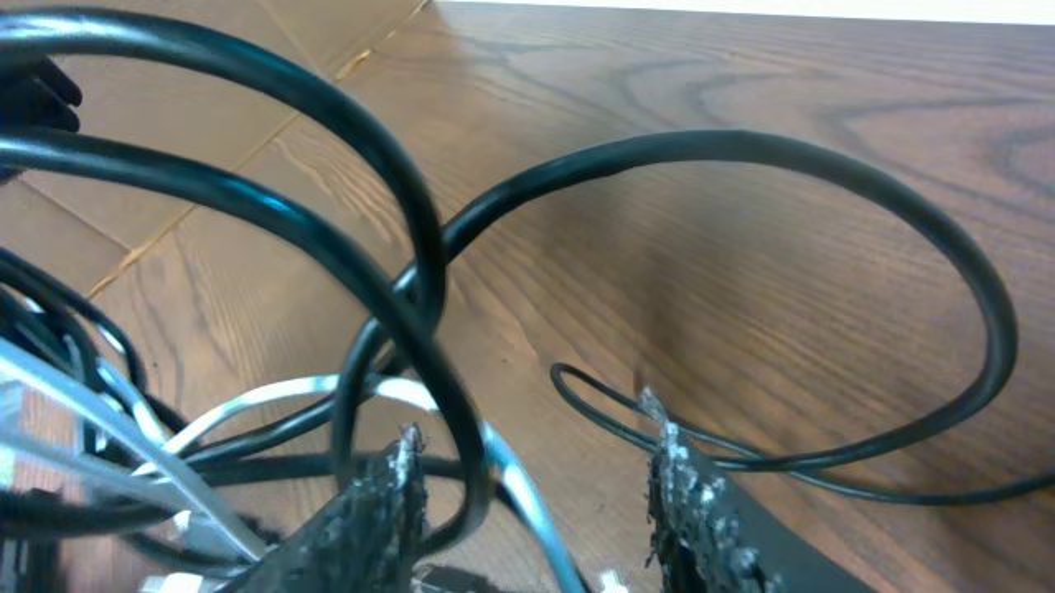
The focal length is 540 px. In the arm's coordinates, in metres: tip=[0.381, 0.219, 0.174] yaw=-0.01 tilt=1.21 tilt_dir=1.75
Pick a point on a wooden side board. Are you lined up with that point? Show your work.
Wooden side board: pixel (719, 274)
Where the gripper would land if lowered straight down: below the picture
Offset right in the picture ≈ 0.046 m
Offset up in the picture ≈ 0.185 m
Picture right, in the arm's axes = (cos(yaw), sin(yaw)) = (cos(-0.01), sin(-0.01)) = (1.000, -0.010)
Picture up, in the arm's axes = (-sin(yaw), cos(yaw)) = (0.010, 1.000)
Move = offset right * picture right + offset up * picture up = 0.046 * (1.000, -0.010) + 0.185 * (0.010, 1.000) = (0.048, 0.185) m
New position = tip + move = (0.381, 0.219) + (0.048, 0.185) = (0.429, 0.404) m
Length of the move = sqrt(0.048^2 + 0.185^2) = 0.191 m
Lined up (within 0.02 m)? 0.191 >= 0.02, so no
